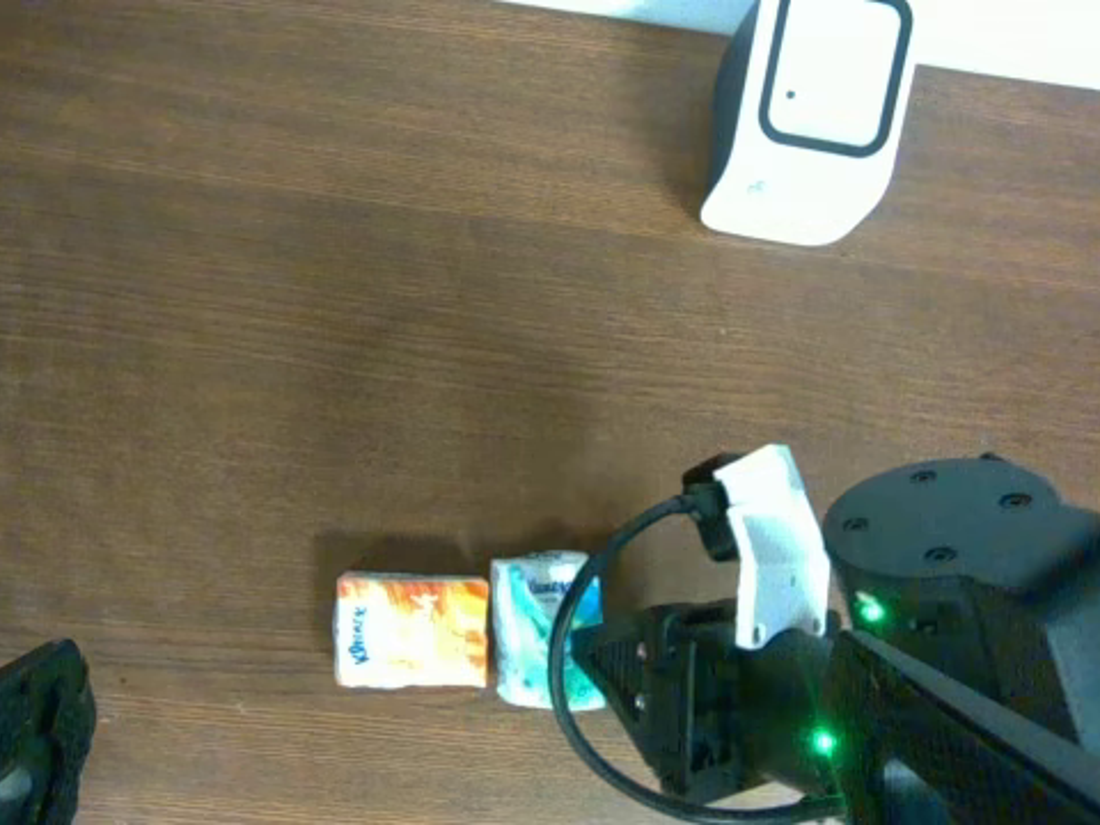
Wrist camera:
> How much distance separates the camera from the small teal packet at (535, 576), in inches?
14.6 inches
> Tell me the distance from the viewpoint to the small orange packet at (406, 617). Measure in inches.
14.2 inches
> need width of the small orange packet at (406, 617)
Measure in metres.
0.073 metres
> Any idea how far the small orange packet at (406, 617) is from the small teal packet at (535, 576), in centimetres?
6.6 centimetres
